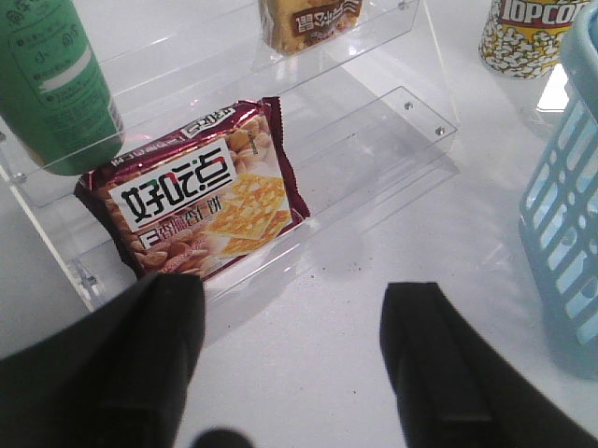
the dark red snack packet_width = 0.137m
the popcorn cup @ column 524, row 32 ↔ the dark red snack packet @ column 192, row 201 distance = 0.393m
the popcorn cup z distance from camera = 0.482m
